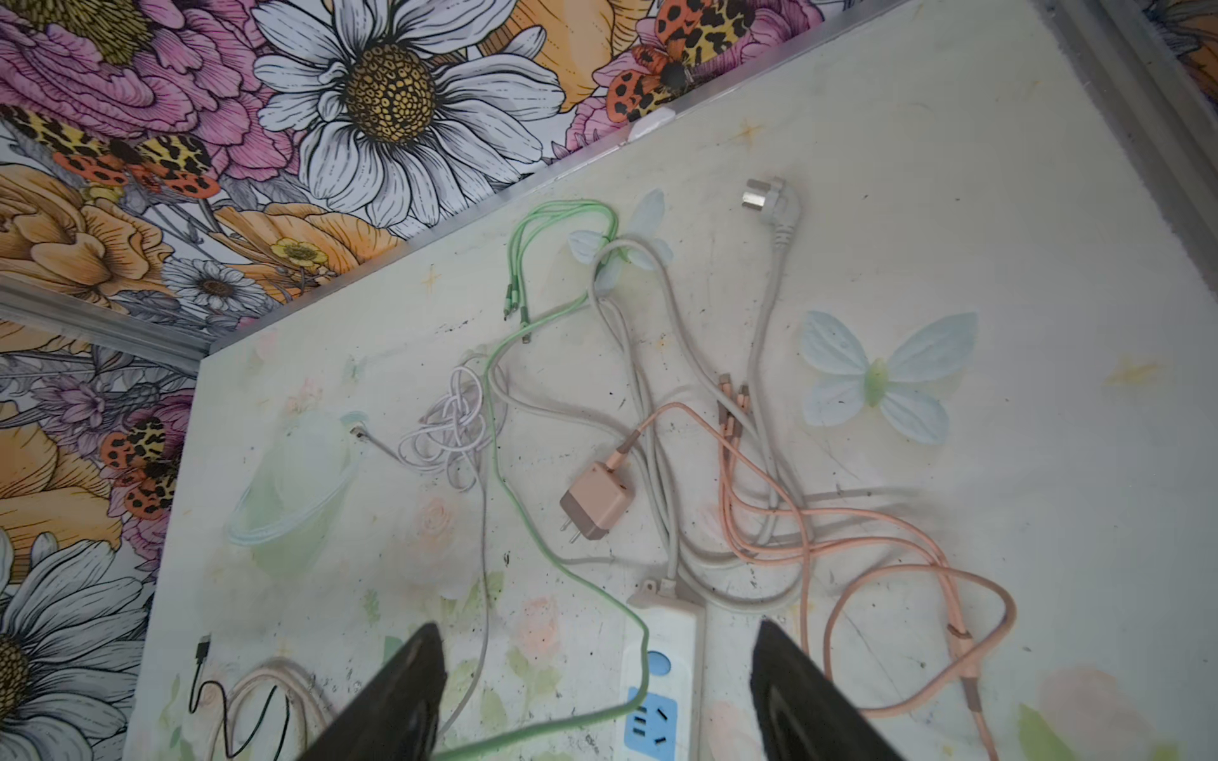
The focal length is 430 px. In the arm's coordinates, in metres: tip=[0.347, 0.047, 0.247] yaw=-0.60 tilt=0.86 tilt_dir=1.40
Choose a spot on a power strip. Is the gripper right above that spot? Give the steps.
Power strip: at (657, 733)
Going straight down, the gripper lands at: (738, 570)
Offset right in the picture ≈ -0.055 m
Offset up in the picture ≈ -0.091 m
Picture right, in the arm's axes = (cos(yaw), sin(yaw)) = (cos(-0.60), sin(-0.60)) = (0.825, -0.565)
Picture up, in the arm's axes = (-sin(yaw), cos(yaw)) = (0.565, 0.825)
Move = offset right × picture right + offset up × picture up = -0.055 × (0.825, -0.565) + (-0.091) × (0.565, 0.825) = (-0.097, -0.044) m
New position = tip + move = (0.347, 0.047) + (-0.097, -0.044) = (0.250, 0.003) m
Distance to move = √((-0.097)² + (-0.044)²) = 0.107 m
Lined up (within 0.02 m)? 0.107 ≥ 0.02, so no
